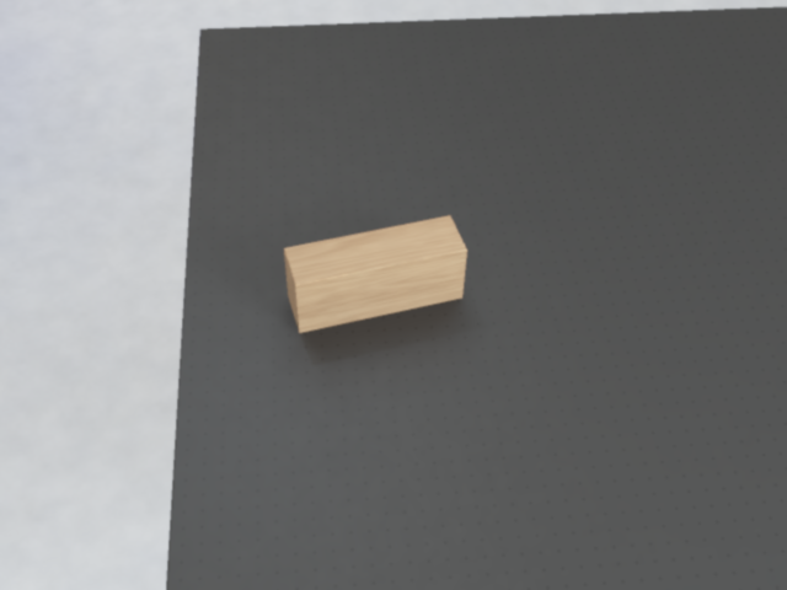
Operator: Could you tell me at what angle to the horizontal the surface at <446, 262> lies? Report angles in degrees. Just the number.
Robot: 90
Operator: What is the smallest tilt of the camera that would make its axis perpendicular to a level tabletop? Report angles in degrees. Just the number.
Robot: 42
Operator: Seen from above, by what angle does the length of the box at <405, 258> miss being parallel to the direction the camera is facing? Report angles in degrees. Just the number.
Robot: 72
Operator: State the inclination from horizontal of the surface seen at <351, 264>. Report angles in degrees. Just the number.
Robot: 0
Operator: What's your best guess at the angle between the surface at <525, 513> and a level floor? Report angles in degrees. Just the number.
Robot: 0
